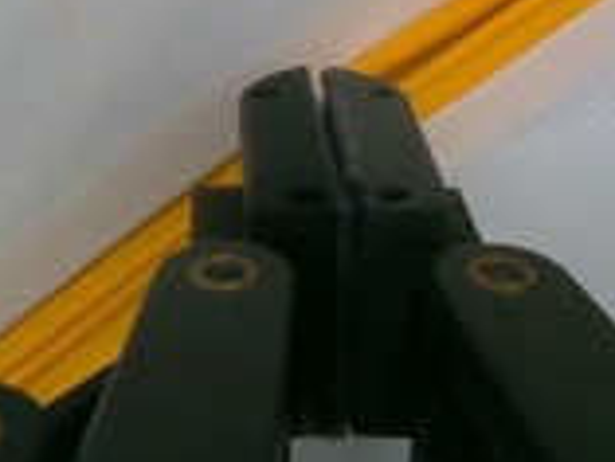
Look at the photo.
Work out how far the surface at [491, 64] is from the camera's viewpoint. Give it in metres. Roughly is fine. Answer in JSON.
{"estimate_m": 0.12}
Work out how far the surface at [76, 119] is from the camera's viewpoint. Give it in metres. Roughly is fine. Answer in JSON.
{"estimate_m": 0.12}
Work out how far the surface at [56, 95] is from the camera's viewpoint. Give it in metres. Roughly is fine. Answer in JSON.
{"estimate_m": 0.12}
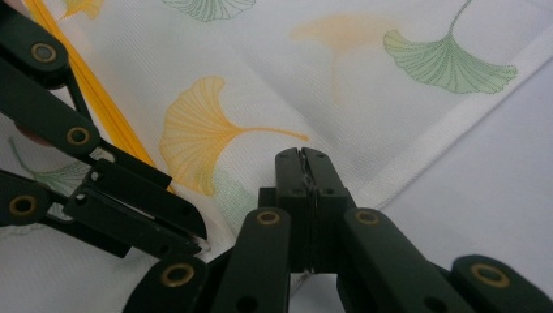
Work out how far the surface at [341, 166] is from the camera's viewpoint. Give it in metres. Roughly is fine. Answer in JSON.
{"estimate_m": 0.11}
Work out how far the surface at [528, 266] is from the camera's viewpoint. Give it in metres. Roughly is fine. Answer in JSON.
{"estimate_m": 0.09}
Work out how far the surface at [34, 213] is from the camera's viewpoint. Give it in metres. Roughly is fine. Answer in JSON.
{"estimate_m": 0.07}
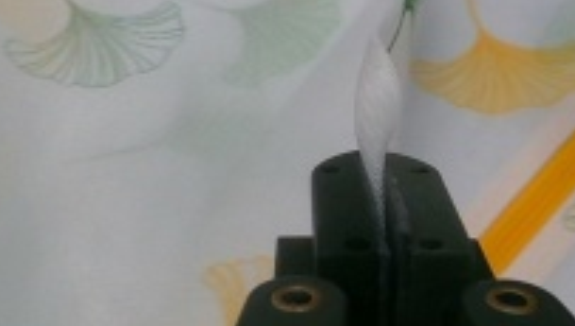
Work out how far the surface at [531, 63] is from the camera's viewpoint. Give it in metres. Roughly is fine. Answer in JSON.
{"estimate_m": 0.19}
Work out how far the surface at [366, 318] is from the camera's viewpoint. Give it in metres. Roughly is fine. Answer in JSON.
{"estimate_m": 0.09}
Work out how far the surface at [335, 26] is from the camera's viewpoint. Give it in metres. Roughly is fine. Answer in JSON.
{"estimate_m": 0.21}
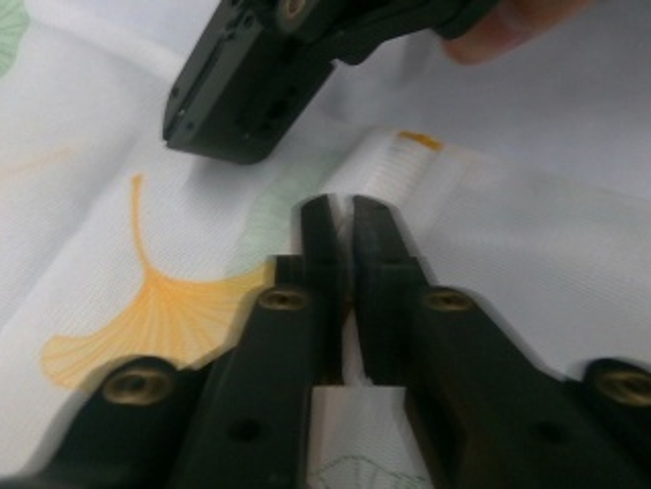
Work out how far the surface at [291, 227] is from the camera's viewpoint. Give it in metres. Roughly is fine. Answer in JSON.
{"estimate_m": 0.11}
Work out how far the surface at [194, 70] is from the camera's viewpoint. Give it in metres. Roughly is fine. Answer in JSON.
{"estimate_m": 0.10}
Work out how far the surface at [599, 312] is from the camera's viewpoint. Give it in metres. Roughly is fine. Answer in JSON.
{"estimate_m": 0.11}
